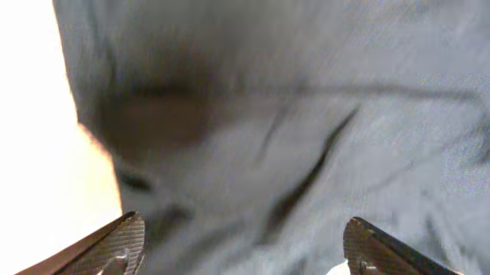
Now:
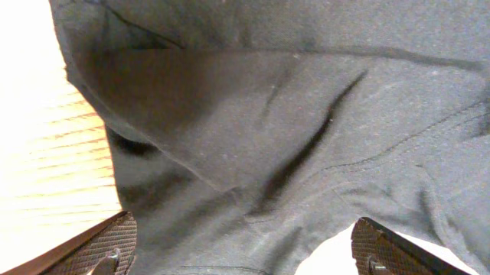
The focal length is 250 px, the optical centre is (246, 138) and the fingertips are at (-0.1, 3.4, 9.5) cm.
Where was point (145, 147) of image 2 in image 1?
[150, 185]
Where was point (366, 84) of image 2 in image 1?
[361, 117]
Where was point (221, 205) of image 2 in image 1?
[225, 237]
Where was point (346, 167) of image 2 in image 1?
[347, 197]
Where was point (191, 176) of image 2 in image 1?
[194, 211]
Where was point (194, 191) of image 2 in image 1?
[198, 225]
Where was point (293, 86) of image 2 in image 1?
[290, 122]
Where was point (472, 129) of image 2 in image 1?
[472, 157]
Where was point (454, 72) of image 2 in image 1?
[448, 103]
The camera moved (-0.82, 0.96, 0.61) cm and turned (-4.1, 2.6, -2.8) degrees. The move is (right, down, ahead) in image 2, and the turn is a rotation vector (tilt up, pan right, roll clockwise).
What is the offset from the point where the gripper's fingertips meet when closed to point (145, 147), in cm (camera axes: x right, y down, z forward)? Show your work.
Same point in image 1: (150, 185)
Lens distortion: small, but there's too little parallax to triangulate reliably
Depth ≈ 14.4 cm
Right of the camera = (x − centre x) × depth / focal length = (145 − 246) × 14.4 / 250 = -5.8 cm
Down from the camera = (y − centre y) × depth / focal length = (147 − 138) × 14.4 / 250 = 0.5 cm
From the fingertips = (right, down, depth) − fingertips = (-5.8, 0.5, 14.4) − (-0.1, 3.4, 9.5) = (-5.7, -2.9, 4.9) cm
If I closed now, would that point be between the fingertips? no
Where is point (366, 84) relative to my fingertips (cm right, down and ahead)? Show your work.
Same point in image 1: (361, 117)
Lens distortion: small
With the camera's turn undone = (361, 117) rotated by (4.1, -2.6, 2.8) degrees = (350, 105)
Shift in y = 105 − 84 = 21 px
Pixels from centre = 105 − 138 = -33 px
Depth = (focal length × move down − pixels from centre × move ahead) / shift = (250 × 0.96 − (-33) × 0.61) / 21 = (240 − (-20.13)) / 21 = 260.13 / 21 = 12.4 cm
Right of the camera = (x − centre x) × depth / focal length = (366 − 246) × 12.4 / 250 = 6.0 cm
Down from the camera = (y − centre y) × depth / focal length = (84 − 138) × 12.4 / 250 = -2.7 cm
From the fingertips = (right, down, depth) − fingertips = (6.0, -2.7, 12.4) − (-0.1, 3.4, 9.5) = (6.1, -6.1, 2.9) cm
If I closed now, would that point be between the fingertips? no
